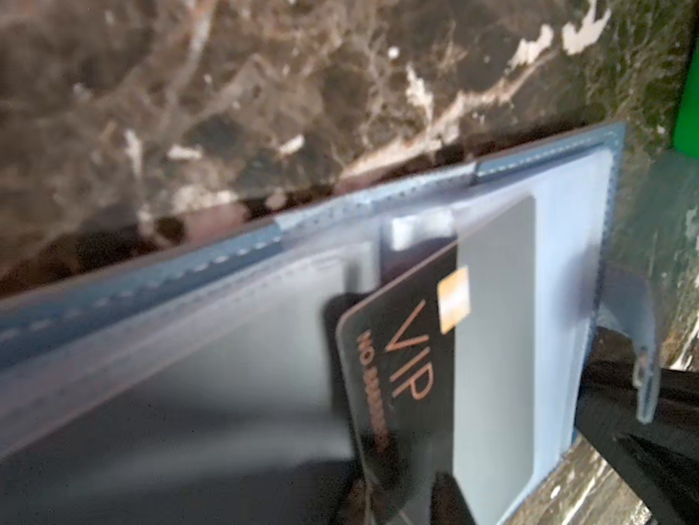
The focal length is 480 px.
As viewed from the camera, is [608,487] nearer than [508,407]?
No

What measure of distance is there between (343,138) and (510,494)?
110 mm

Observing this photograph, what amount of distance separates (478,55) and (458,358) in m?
0.058

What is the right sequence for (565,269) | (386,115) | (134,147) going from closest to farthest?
(134,147), (386,115), (565,269)

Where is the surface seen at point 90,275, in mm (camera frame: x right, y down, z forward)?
(-32, 1, 65)

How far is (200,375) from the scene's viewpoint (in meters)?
0.072

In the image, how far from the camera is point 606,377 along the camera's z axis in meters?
0.150

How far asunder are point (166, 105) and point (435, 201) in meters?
0.048

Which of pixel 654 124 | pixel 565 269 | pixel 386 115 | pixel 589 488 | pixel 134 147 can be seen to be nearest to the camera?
pixel 134 147

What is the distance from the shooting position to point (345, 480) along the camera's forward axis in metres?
0.093

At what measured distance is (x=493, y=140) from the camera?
0.102 meters

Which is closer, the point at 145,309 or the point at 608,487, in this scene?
the point at 145,309

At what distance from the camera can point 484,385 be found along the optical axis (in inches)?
4.37

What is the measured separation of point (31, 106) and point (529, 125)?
9.4 centimetres

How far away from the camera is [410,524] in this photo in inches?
4.18

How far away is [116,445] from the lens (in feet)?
0.223

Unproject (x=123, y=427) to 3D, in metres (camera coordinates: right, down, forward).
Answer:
(-0.029, 0.020, 0.068)

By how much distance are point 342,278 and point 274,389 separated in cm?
1.9

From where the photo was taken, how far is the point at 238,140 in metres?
0.071

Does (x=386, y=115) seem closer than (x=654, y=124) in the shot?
Yes

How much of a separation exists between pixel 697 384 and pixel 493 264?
0.089 meters

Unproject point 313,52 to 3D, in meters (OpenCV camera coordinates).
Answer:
(-0.005, -0.030, 0.073)

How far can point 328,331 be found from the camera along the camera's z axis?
8.1 cm
